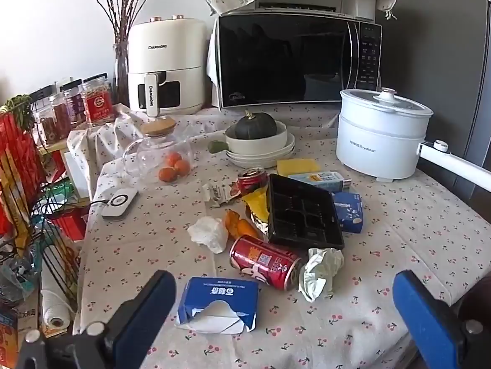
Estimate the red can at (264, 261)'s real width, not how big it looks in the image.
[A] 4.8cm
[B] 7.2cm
A
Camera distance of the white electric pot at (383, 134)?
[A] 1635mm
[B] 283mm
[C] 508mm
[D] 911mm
C
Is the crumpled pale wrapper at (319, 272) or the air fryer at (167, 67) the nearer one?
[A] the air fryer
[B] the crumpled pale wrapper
B
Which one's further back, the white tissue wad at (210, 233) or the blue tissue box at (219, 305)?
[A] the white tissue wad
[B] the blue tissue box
A
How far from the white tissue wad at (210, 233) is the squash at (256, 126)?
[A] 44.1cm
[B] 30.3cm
B
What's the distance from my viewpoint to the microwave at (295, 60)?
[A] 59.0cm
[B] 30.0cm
A
